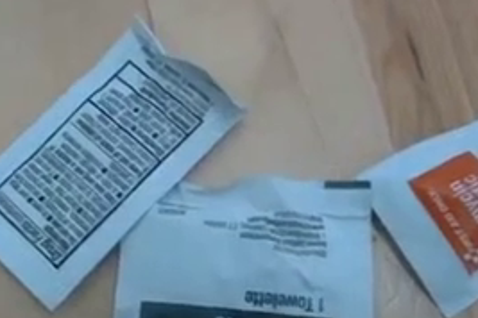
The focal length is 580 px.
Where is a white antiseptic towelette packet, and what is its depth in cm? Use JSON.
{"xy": [122, 136], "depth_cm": 9.8}
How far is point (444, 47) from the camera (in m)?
0.100
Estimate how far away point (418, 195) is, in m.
0.091
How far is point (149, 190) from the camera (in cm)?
9.7
